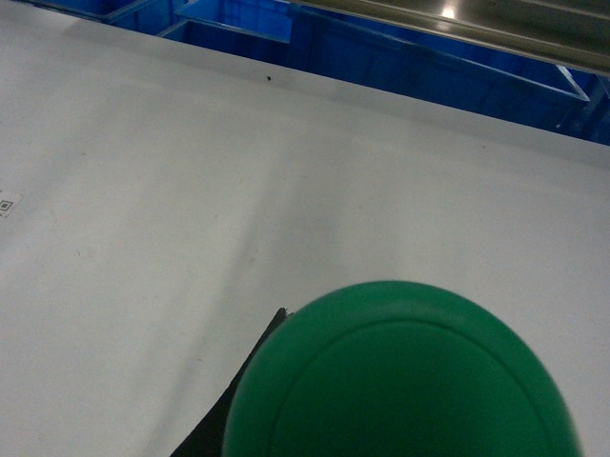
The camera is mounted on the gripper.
the green button at (400, 380) vs the table at (191, 171) nearer camera ... The green button
point (447, 304) distance from lens ... 7.4 cm
dist the table at (191, 171) to point (52, 71) ... 18.0 cm
point (52, 71)/point (228, 403) closer to camera ... Point (228, 403)
point (510, 384) range from camera ... 6.5 cm
point (252, 82) depth from viewpoint ... 35.6 cm
Euclidean point (447, 304)–the green button at (400, 380) ... 1.8 cm
